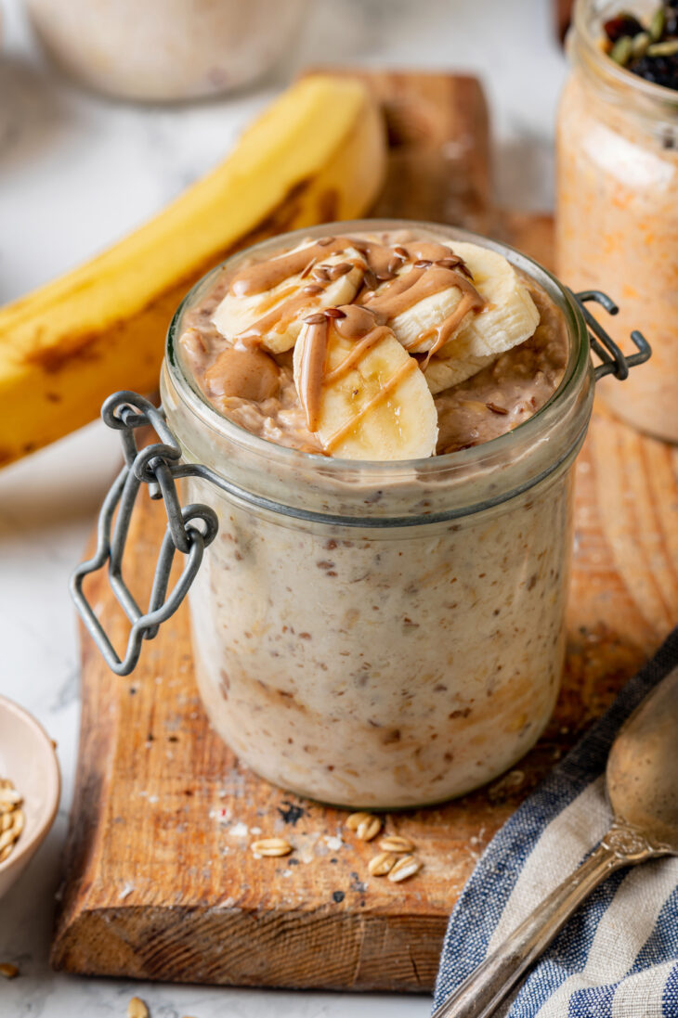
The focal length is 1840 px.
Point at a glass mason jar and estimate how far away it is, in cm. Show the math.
Location: (382, 593)
Endpoints: (324, 800), (475, 238)
Span in pixels = √((475 − 324)² + (800 − 238)²) = 582 px
Real span ≈ 11.6 cm
Depth = focal length × real span ÷ span in pixels = 1840 × 11.6 ÷ 582 = 36.7 cm
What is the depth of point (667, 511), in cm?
48.5
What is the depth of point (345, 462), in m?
0.338
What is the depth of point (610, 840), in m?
0.388
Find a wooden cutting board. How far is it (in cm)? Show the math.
Location: (216, 807)
Endpoints: (188, 978), (544, 223)
Span in pixels = √((544 − 188)² + (978 − 223)²) = 835 px
Real span ≈ 18.6 cm
Depth = focal length × real span ÷ span in pixels = 1840 × 18.6 ÷ 835 = 41.0 cm
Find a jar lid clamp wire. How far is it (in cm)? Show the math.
Location: (189, 518)
Endpoints: (71, 579), (637, 331)
Span in pixels = √((637 − 71)² + (579 − 331)²) = 618 px
Real span ≈ 12.2 cm
Depth = focal length × real span ÷ span in pixels = 1840 × 12.2 ÷ 618 = 36.3 cm
